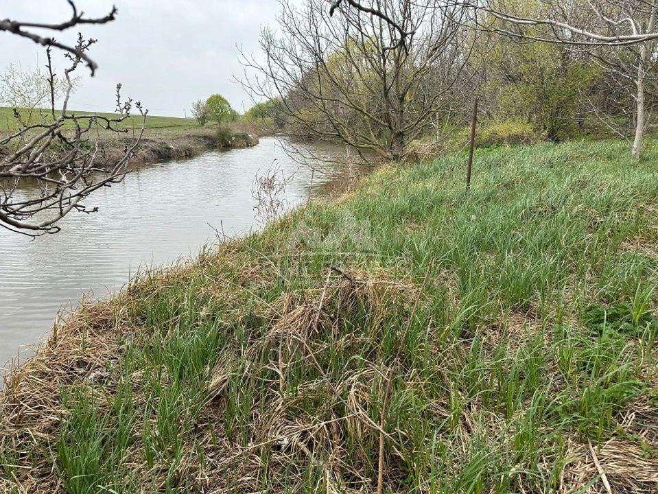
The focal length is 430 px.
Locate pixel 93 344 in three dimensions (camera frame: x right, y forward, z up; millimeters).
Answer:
(-1822, 3328, -757)

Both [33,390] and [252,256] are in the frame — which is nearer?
[33,390]

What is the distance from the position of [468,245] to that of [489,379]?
1614 millimetres

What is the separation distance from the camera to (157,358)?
108 inches

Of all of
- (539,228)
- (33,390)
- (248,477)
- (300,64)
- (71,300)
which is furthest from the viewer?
(300,64)

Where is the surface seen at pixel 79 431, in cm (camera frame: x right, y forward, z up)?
(-126, 216, -93)

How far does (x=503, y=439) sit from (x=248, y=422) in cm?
123

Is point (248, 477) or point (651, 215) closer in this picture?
point (248, 477)

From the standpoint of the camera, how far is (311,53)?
32.5ft

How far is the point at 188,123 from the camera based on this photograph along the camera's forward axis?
41.6 meters

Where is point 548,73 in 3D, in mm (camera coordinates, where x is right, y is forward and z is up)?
(7044, 13789, 5580)

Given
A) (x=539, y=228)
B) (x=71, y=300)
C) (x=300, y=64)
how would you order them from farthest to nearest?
(x=300, y=64)
(x=71, y=300)
(x=539, y=228)

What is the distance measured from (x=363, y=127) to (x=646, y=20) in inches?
258

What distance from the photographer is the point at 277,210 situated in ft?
26.1

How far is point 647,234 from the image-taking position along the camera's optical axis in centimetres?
367

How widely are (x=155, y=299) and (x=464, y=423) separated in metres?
2.93

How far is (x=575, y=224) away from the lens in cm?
383

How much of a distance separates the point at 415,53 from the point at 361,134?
7.74 ft

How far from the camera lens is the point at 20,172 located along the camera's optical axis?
139cm

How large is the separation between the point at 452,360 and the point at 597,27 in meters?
7.14

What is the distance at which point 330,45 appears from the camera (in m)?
10.0

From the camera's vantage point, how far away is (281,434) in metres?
2.11

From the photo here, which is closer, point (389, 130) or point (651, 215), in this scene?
point (651, 215)
